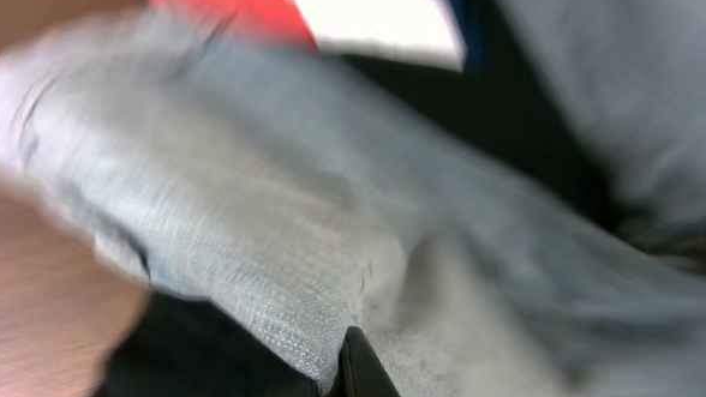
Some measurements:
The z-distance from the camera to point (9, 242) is 7.3 inches.
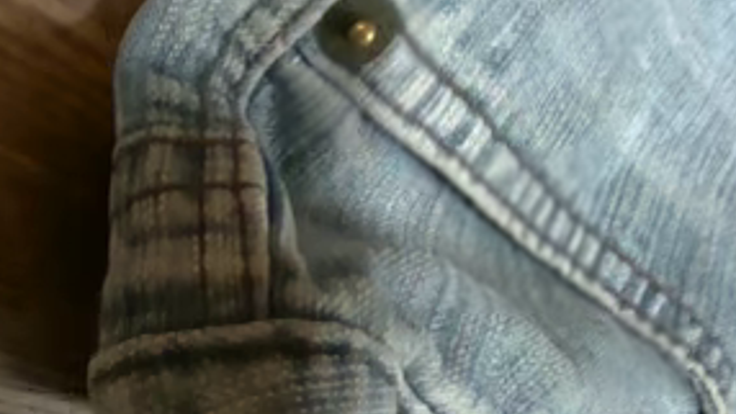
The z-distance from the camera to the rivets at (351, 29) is 3.8 inches.
